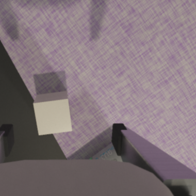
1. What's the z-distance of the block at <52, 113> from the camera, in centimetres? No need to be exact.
20 cm
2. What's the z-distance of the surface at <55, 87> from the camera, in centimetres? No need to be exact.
22 cm
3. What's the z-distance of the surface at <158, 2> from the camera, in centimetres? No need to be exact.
22 cm
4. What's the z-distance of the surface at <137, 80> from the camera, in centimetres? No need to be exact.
23 cm
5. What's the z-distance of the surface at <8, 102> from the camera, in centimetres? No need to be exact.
22 cm
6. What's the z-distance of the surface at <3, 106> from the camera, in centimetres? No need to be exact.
22 cm
